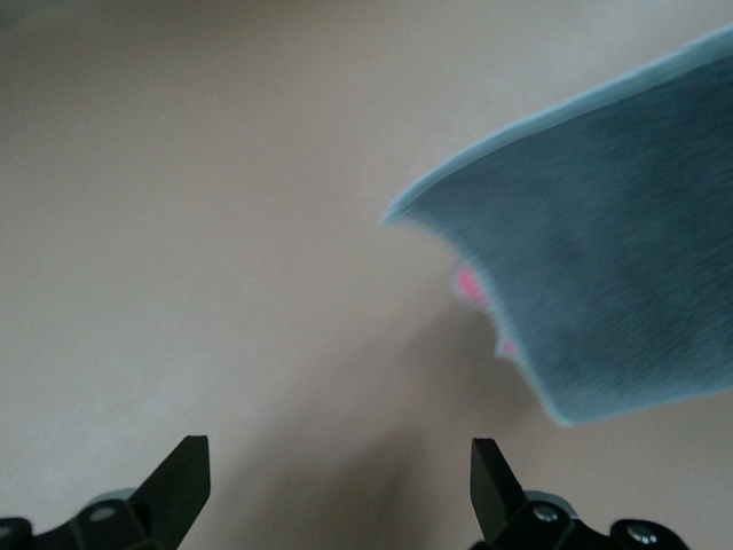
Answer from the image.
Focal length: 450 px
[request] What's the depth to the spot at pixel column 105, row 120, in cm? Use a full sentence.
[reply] The estimated depth of the spot at pixel column 105, row 120 from the camera is 32.1 centimetres.
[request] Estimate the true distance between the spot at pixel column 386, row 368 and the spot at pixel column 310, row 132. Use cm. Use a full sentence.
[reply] As the crow flies, the spot at pixel column 386, row 368 to the spot at pixel column 310, row 132 is 20.3 centimetres.
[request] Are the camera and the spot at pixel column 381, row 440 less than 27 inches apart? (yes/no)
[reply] Yes
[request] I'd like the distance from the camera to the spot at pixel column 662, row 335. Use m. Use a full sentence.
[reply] From the viewpoint of this photo, the spot at pixel column 662, row 335 is 0.177 metres away.
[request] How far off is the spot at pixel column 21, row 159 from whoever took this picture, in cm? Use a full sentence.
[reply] The spot at pixel column 21, row 159 is at a depth of 29.5 centimetres.
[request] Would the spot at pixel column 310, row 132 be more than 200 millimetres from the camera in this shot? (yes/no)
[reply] Yes
